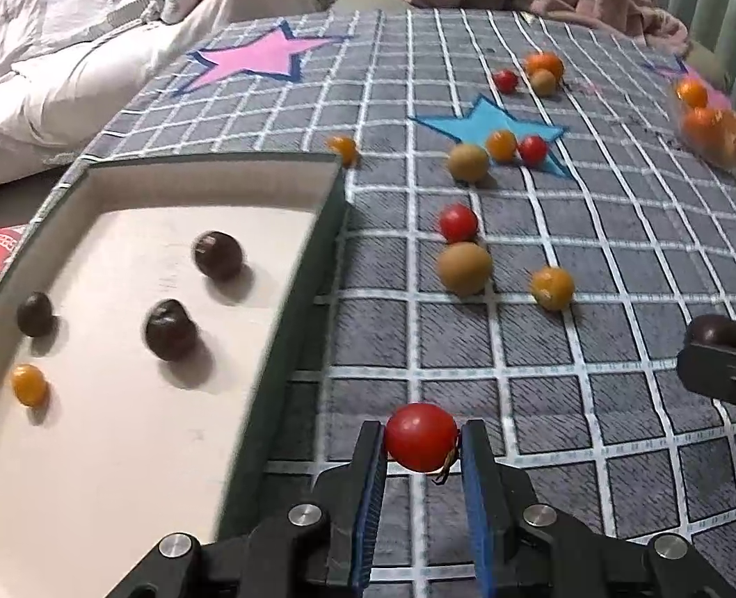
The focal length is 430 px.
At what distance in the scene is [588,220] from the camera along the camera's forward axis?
0.242m

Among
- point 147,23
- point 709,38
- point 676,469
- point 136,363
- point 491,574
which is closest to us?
point 491,574

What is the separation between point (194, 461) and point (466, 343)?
0.133 m

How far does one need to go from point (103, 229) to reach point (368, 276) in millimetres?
203

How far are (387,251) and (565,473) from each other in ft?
0.469

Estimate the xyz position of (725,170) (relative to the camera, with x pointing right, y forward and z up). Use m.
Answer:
(0.328, 0.285, 0.129)

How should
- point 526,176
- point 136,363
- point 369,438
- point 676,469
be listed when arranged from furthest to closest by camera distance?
1. point 526,176
2. point 136,363
3. point 676,469
4. point 369,438

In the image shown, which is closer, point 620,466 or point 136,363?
point 620,466

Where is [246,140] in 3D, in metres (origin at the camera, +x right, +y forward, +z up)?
(-0.100, 0.320, 0.126)

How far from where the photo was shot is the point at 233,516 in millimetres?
128

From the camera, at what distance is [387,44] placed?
0.443 metres

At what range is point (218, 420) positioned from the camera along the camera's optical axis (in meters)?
0.175

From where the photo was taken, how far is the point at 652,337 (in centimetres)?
18.7

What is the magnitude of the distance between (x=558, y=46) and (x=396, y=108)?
308mm

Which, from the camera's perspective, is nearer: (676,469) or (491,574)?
(491,574)

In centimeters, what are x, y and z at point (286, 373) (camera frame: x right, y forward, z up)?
(-3.6, 18.1, -3.1)

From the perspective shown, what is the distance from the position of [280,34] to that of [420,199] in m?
0.422

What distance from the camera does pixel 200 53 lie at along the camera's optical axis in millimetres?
476

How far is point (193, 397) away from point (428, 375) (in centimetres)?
10.8

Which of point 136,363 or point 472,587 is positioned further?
point 136,363

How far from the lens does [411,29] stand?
0.483m

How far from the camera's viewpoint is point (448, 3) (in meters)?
0.762

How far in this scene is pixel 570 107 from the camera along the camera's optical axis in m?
0.338
